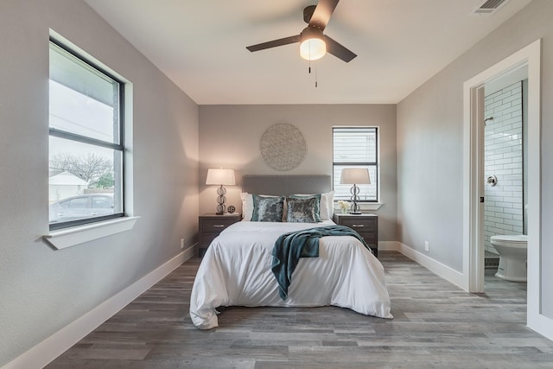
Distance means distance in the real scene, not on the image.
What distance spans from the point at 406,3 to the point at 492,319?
106 inches

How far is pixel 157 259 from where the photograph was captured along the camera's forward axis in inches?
124

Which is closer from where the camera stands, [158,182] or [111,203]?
[111,203]

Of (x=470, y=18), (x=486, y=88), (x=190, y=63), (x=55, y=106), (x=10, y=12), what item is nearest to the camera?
(x=10, y=12)

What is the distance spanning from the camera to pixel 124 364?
170 centimetres

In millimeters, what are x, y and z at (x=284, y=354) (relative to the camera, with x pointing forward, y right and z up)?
(1793, 56, -1159)

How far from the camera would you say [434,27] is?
2.35 metres

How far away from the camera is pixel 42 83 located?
1.72m

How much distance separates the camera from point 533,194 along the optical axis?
80.3 inches

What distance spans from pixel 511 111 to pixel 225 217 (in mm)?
4442

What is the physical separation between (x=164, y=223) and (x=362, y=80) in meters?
3.21

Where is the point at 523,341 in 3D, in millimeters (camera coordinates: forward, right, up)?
(1918, 1797, -1146)

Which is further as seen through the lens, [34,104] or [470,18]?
[470,18]

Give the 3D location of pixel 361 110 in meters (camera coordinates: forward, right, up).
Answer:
(4.56, 1.47, 1.29)

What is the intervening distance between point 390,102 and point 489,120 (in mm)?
1515

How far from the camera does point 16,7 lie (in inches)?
60.8

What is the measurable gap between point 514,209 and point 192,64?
15.6 ft

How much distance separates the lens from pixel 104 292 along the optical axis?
2242 mm

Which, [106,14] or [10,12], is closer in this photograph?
[10,12]

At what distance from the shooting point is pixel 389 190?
4.57 metres

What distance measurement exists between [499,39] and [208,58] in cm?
282

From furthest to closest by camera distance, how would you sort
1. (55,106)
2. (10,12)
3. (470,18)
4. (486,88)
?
(486,88)
(470,18)
(55,106)
(10,12)

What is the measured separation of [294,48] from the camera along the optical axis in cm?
269
